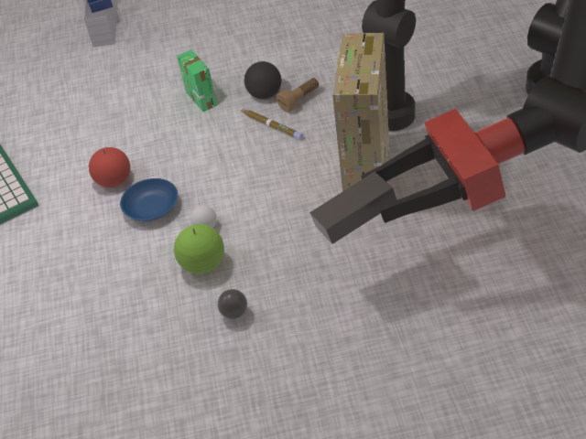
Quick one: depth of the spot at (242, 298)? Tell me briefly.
4.2 feet.
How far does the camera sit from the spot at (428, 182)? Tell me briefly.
Depth: 4.7 feet.
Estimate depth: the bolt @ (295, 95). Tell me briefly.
Somewhere near 5.2 feet.
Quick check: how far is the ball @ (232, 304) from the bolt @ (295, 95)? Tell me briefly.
That's roughly 1.5 feet.
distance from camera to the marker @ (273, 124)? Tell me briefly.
It's 5.1 feet away.
